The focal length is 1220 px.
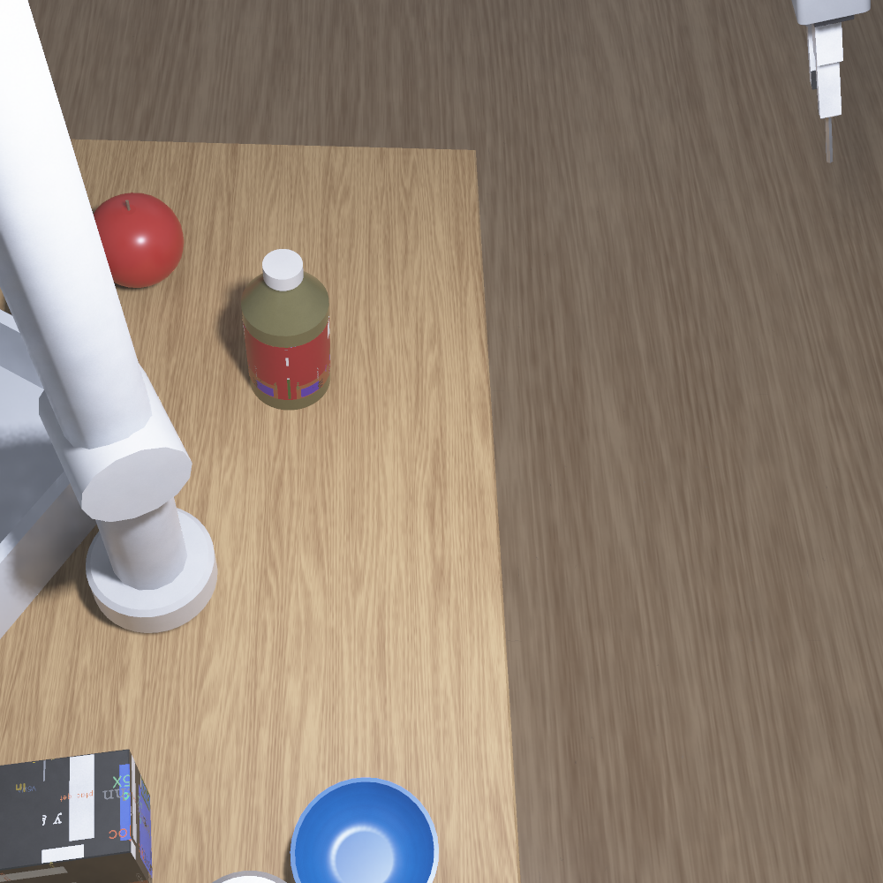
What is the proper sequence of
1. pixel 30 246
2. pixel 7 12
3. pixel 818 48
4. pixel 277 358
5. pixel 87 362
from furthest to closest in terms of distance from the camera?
pixel 277 358 → pixel 818 48 → pixel 87 362 → pixel 30 246 → pixel 7 12

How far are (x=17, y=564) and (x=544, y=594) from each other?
2.840 ft

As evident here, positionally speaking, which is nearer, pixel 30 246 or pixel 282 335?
pixel 30 246

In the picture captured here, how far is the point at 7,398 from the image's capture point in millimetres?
997

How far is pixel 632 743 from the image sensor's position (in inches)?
59.00

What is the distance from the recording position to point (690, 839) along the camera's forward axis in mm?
1439

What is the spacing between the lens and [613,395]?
1.78 metres

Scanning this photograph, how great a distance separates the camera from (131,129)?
79.39 inches

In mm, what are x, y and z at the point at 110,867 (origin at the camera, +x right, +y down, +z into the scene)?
(-199, 257, 738)

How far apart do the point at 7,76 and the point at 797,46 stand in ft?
6.62

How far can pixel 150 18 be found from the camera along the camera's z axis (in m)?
2.17

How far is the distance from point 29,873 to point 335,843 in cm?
19.8

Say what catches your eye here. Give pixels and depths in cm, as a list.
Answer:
- bottle (287, 333): 92.8 cm

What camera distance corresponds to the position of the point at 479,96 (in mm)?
2113

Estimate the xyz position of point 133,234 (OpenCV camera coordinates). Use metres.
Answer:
(-0.255, -0.171, 1.013)

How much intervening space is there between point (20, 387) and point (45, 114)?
0.52 m

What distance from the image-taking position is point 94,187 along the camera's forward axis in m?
1.13

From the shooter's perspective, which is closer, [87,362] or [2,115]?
[2,115]
